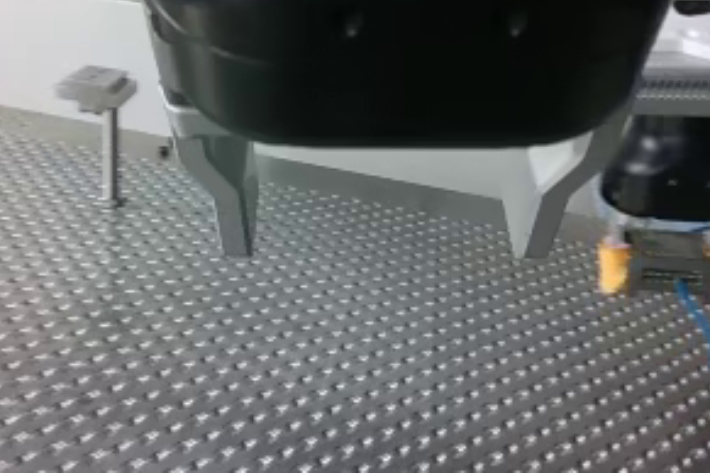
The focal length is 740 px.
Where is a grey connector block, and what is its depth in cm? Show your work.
Location: (101, 88)
Endpoints: (57, 90), (135, 90)
Apparent size = 135 - 57 = 78 px
Physical size ~ 5.4 cm
Depth = focal length * physical size / apparent size = 740 * 5.4 / 78 = 51.2 cm
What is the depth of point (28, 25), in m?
1.19
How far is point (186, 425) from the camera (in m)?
0.39
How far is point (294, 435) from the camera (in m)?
0.40
